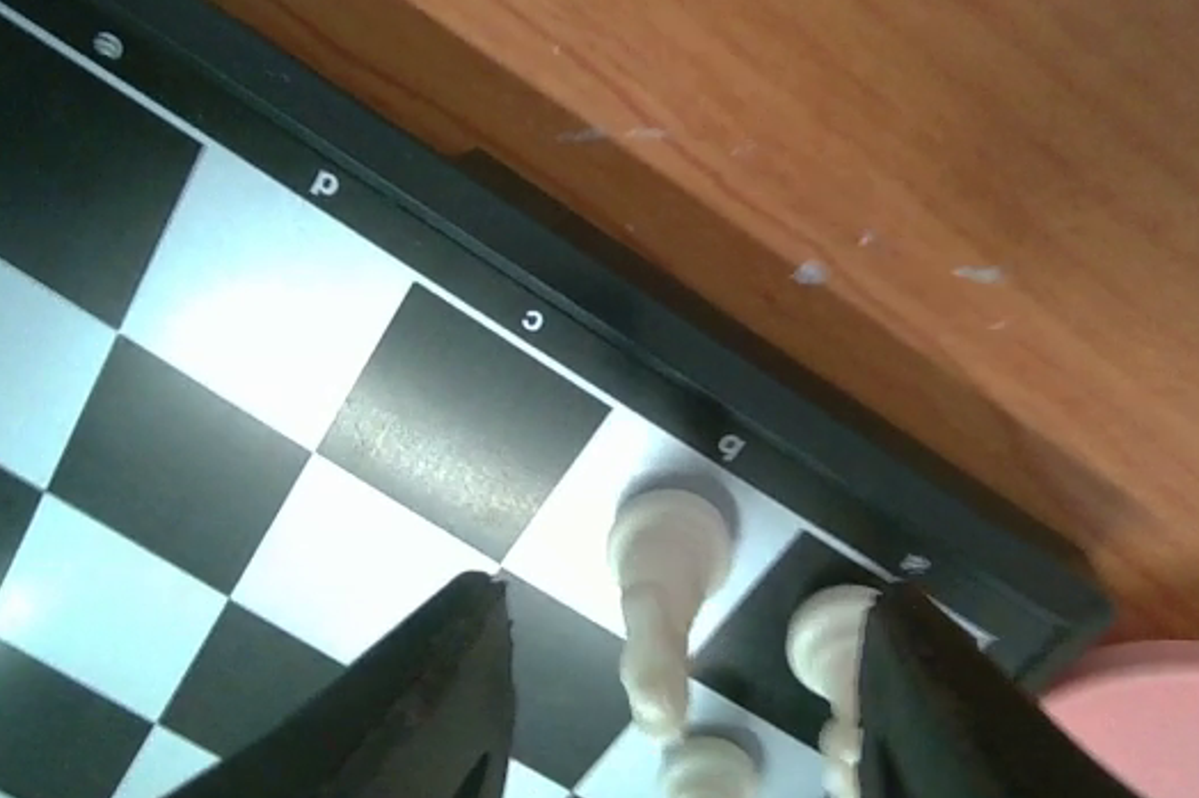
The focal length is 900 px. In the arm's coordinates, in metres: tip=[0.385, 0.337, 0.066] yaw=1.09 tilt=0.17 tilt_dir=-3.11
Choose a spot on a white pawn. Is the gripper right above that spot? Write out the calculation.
White pawn: pixel (671, 549)
Where the gripper would land: (715, 490)
Offset right in the image ≈ -0.004 m
Offset up in the image ≈ -0.005 m
Image right, in the arm's axes = (cos(yaw), sin(yaw)) = (cos(1.09), sin(1.09)) = (0.462, 0.887)
Image up, in the arm's axes = (-sin(yaw), cos(yaw)) = (-0.887, 0.462)
Move = offset right · image right + offset up · image up = -0.004 · (0.462, 0.887) + (-0.005) · (-0.887, 0.462) = (0.003, -0.006) m
Goal = tip + move = (0.385, 0.337) + (0.003, -0.006) = (0.388, 0.331) m
Distance to move = √(0.003² + (-0.006)²) = 0.007 m
Lined up (within 0.02 m)? 0.007 < 0.02, so yes
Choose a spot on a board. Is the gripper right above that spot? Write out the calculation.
Board: pixel (264, 401)
Where the gripper would land: (715, 490)
Offset right in the image ≈ -0.063 m
Offset up in the image ≈ 0.010 m
Image right, in the arm's axes = (cos(yaw), sin(yaw)) = (cos(1.09), sin(1.09)) = (0.462, 0.887)
Image up, in the arm's axes = (-sin(yaw), cos(yaw)) = (-0.887, 0.462)
Move = offset right · image right + offset up · image up = -0.063 · (0.462, 0.887) + 0.010 · (-0.887, 0.462) = (-0.038, -0.051) m
Goal = tip + move = (0.385, 0.337) + (-0.038, -0.051) = (0.347, 0.286) m
Distance to move = √((-0.038)² + (-0.051)²) = 0.064 m
Lined up (within 0.02 m)? 0.064 ≥ 0.02, so no
